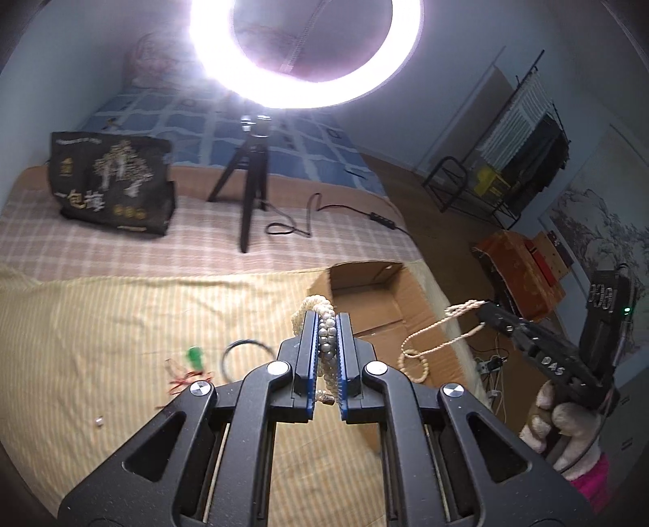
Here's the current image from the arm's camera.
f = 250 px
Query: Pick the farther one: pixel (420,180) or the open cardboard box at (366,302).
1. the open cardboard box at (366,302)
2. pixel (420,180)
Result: 2
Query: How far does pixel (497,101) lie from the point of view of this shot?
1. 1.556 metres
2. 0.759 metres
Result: 1
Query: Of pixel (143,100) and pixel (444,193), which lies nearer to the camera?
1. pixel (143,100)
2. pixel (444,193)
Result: 1
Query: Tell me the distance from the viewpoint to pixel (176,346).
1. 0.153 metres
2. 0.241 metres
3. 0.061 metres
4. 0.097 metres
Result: 2
